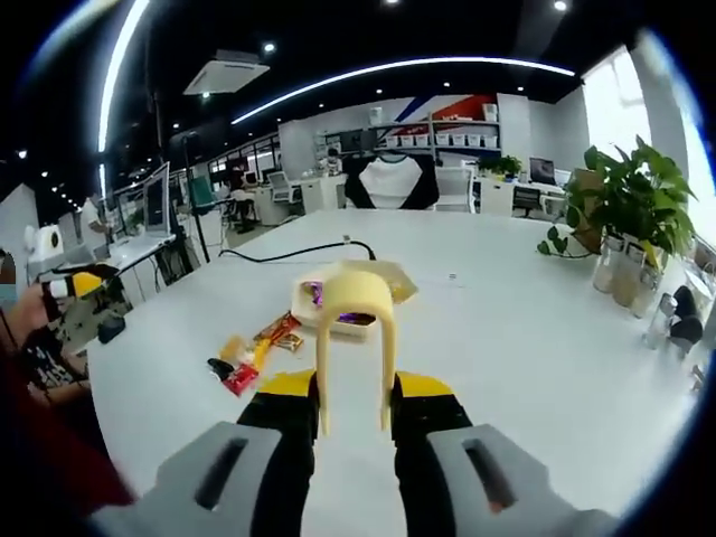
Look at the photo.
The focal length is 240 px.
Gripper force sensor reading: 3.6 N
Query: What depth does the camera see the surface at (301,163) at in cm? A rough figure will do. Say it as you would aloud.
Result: Five hundred thirty-nine centimetres
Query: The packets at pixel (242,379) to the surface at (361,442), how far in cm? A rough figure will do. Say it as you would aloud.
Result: Sixteen centimetres
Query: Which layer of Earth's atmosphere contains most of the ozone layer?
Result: The stratosphere
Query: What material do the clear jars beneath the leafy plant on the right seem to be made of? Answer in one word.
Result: Glass
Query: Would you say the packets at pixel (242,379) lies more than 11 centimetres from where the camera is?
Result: Yes
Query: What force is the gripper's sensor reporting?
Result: The gripper's force sensor is reporting 3.6 N.
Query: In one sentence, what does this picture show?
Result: It shows a wide-angle view from a gripper over a white table with a box and small colourful packets, in a modern open office.
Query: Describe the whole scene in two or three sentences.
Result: A gripper with yellow and black parts reaches over a large white table holding a pale, shallow box and a small pile of colourful wrapped items. A leafy green plant and some jars stand on the right side of the table. Behind it is an open office with desks, chairs, shelves and a black ceiling with bright strip lights.
